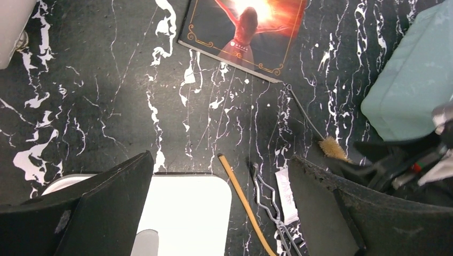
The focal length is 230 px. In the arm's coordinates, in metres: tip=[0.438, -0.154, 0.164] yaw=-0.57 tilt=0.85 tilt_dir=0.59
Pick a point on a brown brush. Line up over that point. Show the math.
Brown brush: pixel (330, 148)
Spot straight below the gripper: (170, 132)
Offset right in the picture ≈ 0.254 m
Offset up in the picture ≈ -0.035 m
Picture right, in the arm's axes = (cos(yaw), sin(yaw)) = (cos(-0.57), sin(-0.57)) = (0.842, -0.540)
Picture up, in the arm's axes = (-sin(yaw), cos(yaw)) = (0.540, 0.842)
Move = offset right * picture right + offset up * picture up = 0.254 * (0.842, -0.540) + (-0.035) * (0.540, 0.842) = (0.195, -0.167) m
Target = tip + move = (0.438, -0.154) + (0.195, -0.167) = (0.633, -0.321) m
Length of the move = sqrt(0.195^2 + (-0.167)^2) = 0.257 m
Already lined up (within 0.02 m)? 0.257 >= 0.02, so no
